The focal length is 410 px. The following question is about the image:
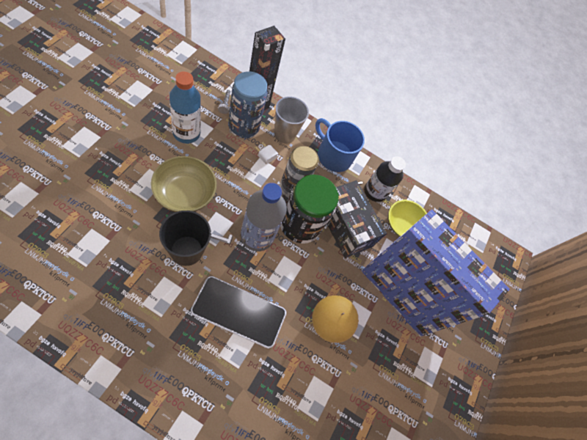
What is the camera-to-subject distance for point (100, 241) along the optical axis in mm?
743

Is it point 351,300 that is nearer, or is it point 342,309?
point 342,309

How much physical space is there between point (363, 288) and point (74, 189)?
0.579 m

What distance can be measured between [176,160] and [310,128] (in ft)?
1.026

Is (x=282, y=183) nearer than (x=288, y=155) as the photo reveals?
Yes

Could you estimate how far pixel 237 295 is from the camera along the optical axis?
746 mm

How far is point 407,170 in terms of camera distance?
2.151 meters

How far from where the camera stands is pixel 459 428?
738 mm

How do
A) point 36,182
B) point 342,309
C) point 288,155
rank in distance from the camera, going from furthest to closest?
point 288,155 > point 36,182 > point 342,309

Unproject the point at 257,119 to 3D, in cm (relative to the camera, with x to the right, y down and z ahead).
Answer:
(-7.4, -20.4, 84.5)

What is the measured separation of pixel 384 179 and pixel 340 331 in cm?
31.6

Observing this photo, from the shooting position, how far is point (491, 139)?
2367mm

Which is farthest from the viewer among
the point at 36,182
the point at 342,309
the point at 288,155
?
the point at 288,155

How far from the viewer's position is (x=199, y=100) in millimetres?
773

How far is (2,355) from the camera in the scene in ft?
4.748

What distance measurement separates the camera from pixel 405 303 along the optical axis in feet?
2.511

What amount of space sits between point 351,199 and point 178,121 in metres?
0.366

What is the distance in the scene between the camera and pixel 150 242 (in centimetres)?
76.1

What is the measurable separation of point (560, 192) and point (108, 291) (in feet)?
7.956

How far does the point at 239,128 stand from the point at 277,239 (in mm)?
246

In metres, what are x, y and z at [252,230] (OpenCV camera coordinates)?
(-0.070, 0.018, 0.717)

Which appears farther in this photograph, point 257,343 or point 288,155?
point 288,155

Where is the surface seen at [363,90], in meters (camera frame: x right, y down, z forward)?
(0.392, -0.725, 2.319)
